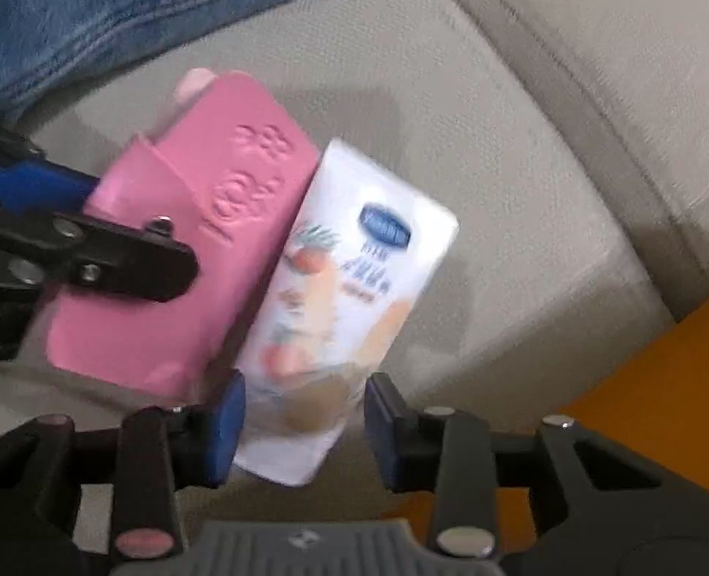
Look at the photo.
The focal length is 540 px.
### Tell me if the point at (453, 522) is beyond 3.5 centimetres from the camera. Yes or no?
yes

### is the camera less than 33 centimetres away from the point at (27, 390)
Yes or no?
yes

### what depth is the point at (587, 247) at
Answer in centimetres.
24.4 centimetres

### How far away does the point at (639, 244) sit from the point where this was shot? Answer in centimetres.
24.6 centimetres

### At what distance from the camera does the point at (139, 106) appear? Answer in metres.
0.247 metres

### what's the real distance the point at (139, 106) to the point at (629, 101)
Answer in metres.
0.257 metres

